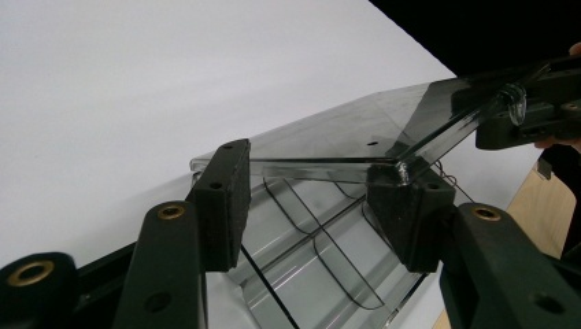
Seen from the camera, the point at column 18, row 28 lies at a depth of 234 mm.
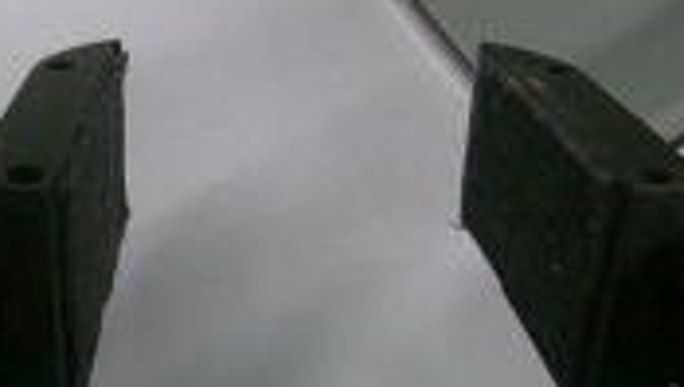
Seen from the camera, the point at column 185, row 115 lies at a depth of 129 mm.
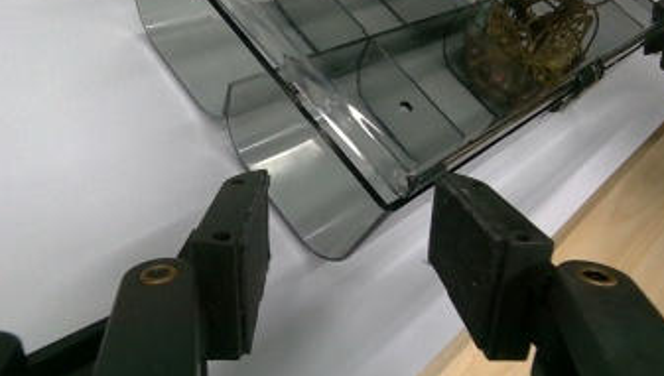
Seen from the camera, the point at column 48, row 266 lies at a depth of 110 mm.
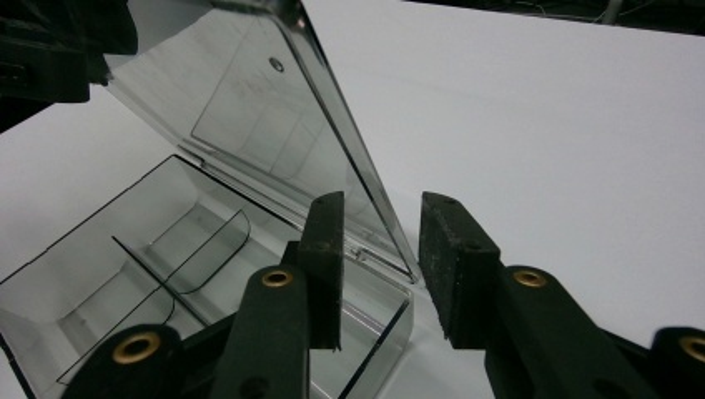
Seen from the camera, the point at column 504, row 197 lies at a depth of 226 mm.
